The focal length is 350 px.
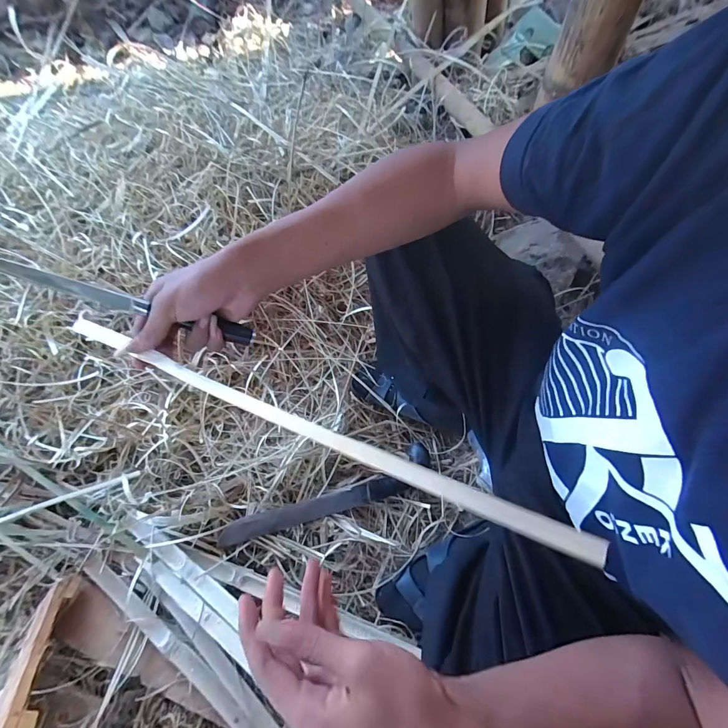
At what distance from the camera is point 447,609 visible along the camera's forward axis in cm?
44.6

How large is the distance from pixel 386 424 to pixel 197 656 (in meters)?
0.47

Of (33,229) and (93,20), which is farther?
(93,20)

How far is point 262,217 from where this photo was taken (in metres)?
0.71

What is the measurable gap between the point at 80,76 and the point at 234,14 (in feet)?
1.58

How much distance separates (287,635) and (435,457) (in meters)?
0.47

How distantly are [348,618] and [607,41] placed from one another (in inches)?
38.19

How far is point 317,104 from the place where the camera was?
0.80 meters

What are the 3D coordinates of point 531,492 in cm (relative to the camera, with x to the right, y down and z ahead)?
(18.9, 14.4, 39.9)

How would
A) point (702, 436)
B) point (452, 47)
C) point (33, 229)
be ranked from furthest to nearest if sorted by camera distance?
point (452, 47) → point (33, 229) → point (702, 436)

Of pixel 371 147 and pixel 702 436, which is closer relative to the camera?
pixel 702 436

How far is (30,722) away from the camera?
0.33 meters

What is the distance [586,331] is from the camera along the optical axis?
25.5 cm

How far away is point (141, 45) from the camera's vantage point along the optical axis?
3.420 ft

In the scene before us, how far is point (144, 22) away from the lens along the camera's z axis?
3.570 ft

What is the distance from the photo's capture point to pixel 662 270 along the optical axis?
18.8 cm

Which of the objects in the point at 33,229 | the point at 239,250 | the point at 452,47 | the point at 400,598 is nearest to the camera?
the point at 239,250

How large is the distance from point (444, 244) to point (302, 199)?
43.9cm

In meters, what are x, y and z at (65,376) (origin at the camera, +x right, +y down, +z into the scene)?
(-0.523, 0.021, 0.622)

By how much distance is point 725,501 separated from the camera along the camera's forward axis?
177 millimetres

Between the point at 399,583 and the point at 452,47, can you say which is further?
the point at 452,47

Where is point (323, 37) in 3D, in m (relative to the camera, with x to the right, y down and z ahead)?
(-0.120, -0.971, 1.055)

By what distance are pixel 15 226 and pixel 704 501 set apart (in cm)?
100.4
